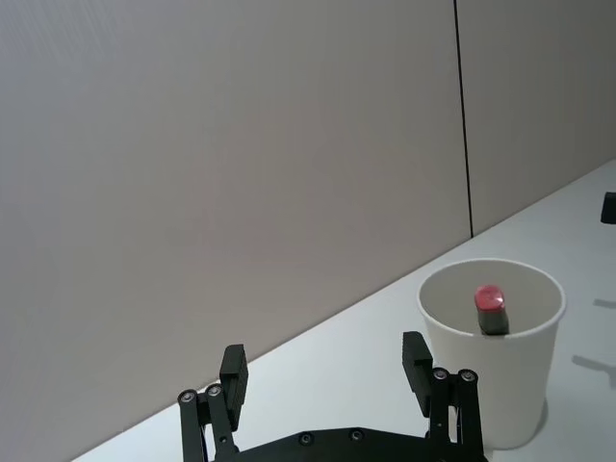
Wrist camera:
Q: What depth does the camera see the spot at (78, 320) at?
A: About 312mm
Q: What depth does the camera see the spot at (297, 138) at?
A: About 369mm
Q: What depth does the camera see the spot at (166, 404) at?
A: About 368mm
